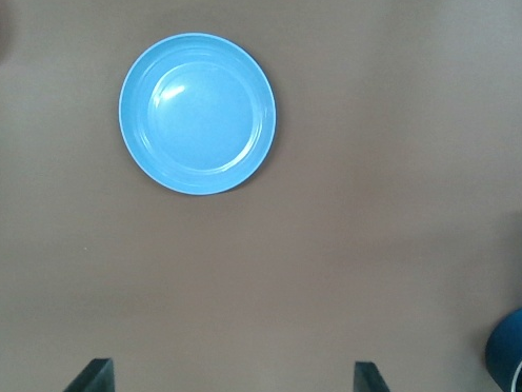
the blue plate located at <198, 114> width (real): 8 inches.
